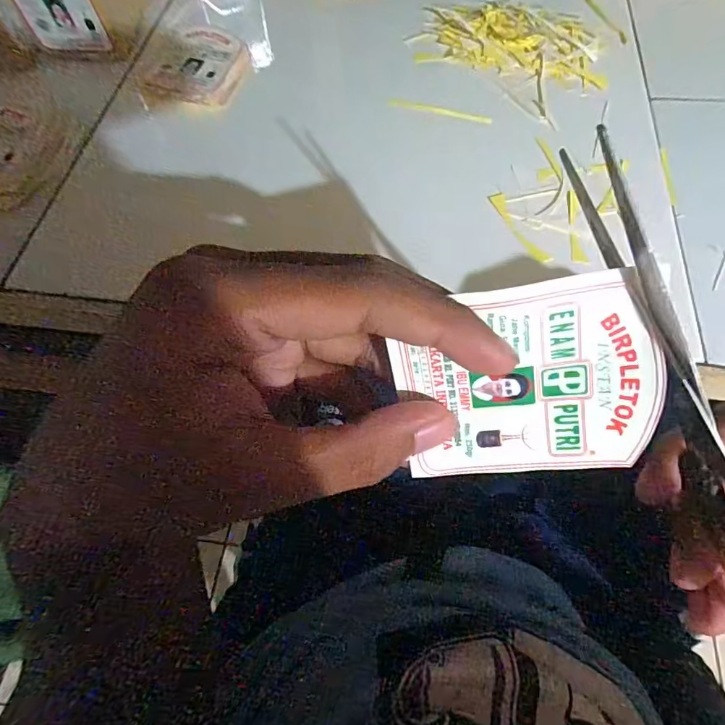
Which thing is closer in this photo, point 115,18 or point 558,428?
point 558,428

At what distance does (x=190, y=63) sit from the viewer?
347 millimetres

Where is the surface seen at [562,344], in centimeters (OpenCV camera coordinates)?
(5.8, -0.5, 12.9)

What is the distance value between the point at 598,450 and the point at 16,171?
364 mm

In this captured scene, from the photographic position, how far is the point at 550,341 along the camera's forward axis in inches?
5.05

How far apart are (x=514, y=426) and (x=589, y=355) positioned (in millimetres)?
31

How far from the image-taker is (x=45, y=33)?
0.35 meters

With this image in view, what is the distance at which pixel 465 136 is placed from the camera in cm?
33.0

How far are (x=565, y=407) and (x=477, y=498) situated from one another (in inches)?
8.71

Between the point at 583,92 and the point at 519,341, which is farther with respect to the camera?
the point at 583,92

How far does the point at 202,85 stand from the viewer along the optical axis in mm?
336

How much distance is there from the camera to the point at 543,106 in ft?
1.12

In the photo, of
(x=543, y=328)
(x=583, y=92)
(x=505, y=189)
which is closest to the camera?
(x=543, y=328)

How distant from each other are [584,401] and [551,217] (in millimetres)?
199

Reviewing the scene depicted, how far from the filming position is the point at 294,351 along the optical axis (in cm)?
15.0

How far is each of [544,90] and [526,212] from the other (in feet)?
0.42

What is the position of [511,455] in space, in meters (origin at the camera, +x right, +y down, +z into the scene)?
(0.048, 0.029, 0.144)

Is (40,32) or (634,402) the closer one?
(634,402)

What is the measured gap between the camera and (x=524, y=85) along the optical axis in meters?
0.35

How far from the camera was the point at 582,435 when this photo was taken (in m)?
0.14

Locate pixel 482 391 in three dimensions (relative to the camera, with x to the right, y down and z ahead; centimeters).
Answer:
(3.7, 0.9, 13.8)

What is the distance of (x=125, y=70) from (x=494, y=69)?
0.929ft

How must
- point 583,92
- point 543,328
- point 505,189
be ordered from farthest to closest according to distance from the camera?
1. point 583,92
2. point 505,189
3. point 543,328
